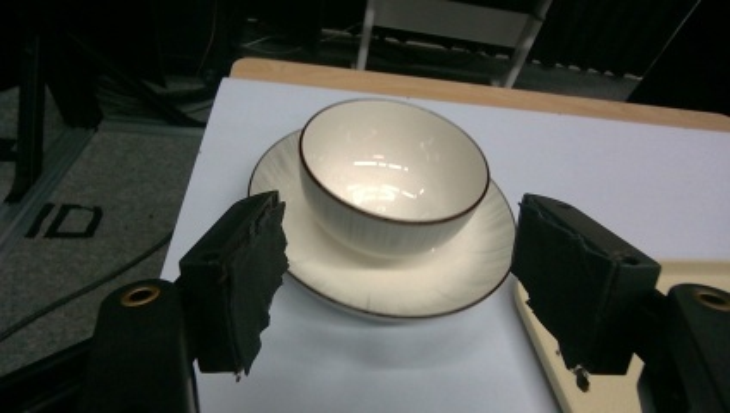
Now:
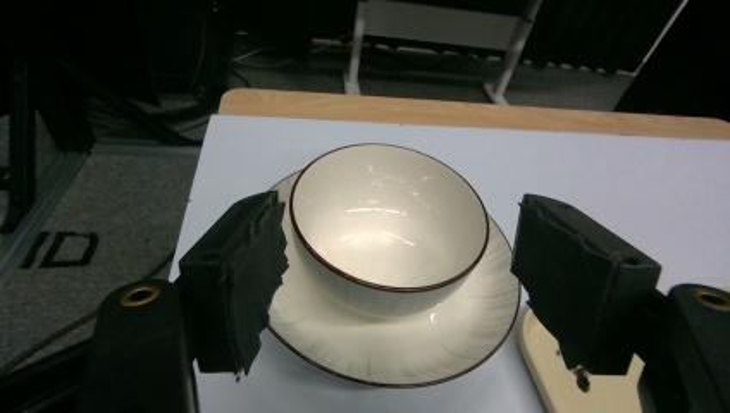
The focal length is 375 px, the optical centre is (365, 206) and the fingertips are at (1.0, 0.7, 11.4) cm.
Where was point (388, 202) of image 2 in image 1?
[393, 157]
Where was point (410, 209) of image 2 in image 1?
[414, 165]
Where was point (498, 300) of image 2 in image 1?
[494, 254]
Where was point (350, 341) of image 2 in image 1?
[351, 281]
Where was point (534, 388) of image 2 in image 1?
[529, 341]
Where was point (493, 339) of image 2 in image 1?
[488, 285]
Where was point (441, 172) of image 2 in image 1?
[445, 129]
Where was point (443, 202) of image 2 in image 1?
[446, 159]
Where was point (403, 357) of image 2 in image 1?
[401, 297]
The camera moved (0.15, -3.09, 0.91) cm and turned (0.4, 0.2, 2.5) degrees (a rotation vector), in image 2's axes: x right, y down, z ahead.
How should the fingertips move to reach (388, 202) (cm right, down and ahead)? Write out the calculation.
Match in image 1: (393, 157)
Lens distortion: small
Without the rotation = (393, 157) rotated by (-0.4, -0.2, -2.5) degrees = (390, 159)
Parallax in y = 159 − 202 = -43 px
Pixels from centre = 159 − 206 = -47 px
Depth = (focal length × move down − pixels from centre × move ahead) ÷ parallax = (375 × (-3.09) − (-47) × 0.91) ÷ (-43) = (-1158.75 − (-42.77)) ÷ (-43) = -1115.98 ÷ (-43) = 26.0 cm
Right of the camera = (x − centre x) × depth ÷ focal length = (388 − 365) × 26.0 ÷ 375 = 1.6 cm
Down from the camera = (y − centre y) × depth ÷ focal length = (202 − 206) × 26.0 ÷ 375 = -0.3 cm
Offset = (right, down, depth) − fingertips = (1.6, -0.3, 26.0) − (1.0, 0.7, 11.4) = (0.6, -1.0, 14.6) cm
Between the fingers? no
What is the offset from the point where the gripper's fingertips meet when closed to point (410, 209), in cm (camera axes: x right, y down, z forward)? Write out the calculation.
Match in image 1: (414, 165)
Lens distortion: small
Without the rotation = (414, 165) rotated by (-0.4, -0.2, -2.5) degrees = (411, 166)
Parallax in y = 166 − 209 = -43 px
Pixels from centre = 166 − 206 = -40 px
Depth = (focal length × move down − pixels from centre × move ahead) ÷ parallax = (375 × (-3.09) − (-40) × 0.91) ÷ (-43) = (-1158.75 − (-36.4)) ÷ (-43) = -1122.35 ÷ (-43) = 26.1 cm
Right of the camera = (x − centre x) × depth ÷ focal length = (410 − 365) × 26.1 ÷ 375 = 3.1 cm
Down from the camera = (y − centre y) × depth ÷ focal length = (209 − 206) × 26.1 ÷ 375 = 0.2 cm
Offset = (right, down, depth) − fingertips = (3.1, 0.2, 26.1) − (1.0, 0.7, 11.4) = (2.1, -0.5, 14.7) cm
Between the fingers? no
